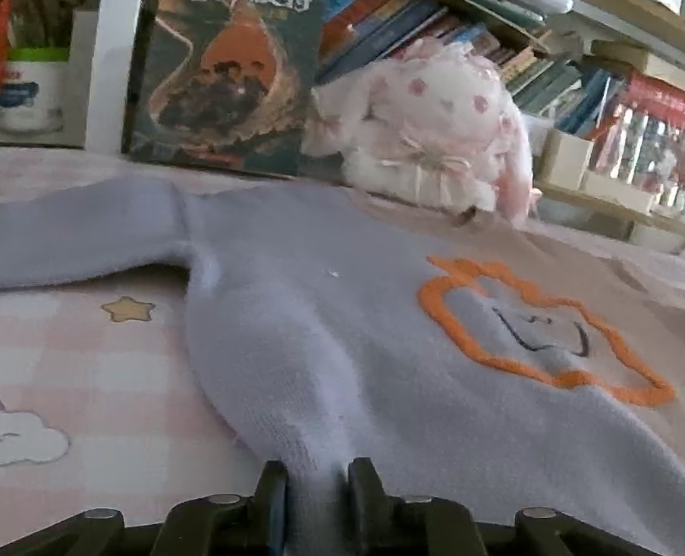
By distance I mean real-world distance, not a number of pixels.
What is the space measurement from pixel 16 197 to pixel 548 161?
24.50 inches

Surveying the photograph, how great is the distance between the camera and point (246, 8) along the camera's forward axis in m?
0.500

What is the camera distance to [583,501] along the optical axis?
166 mm

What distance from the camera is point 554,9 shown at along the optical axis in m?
0.574

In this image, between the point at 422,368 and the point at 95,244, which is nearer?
the point at 422,368

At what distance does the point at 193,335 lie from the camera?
0.765ft

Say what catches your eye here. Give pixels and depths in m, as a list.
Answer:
- table (126, 390): 0.198 m

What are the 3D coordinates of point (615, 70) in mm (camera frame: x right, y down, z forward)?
(424, -331, 771)

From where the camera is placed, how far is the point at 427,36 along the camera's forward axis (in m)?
0.642

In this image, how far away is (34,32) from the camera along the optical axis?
2.031 ft

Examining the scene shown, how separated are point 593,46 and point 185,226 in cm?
79.8

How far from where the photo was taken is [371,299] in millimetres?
298

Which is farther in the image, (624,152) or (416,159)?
(624,152)

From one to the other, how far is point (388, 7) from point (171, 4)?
263 millimetres

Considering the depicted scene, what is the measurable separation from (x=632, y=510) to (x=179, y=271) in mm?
249

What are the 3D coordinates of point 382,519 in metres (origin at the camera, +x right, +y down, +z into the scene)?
(0.008, 0.044, 0.097)

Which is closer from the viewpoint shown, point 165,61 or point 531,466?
point 531,466

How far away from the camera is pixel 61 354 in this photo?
0.208m
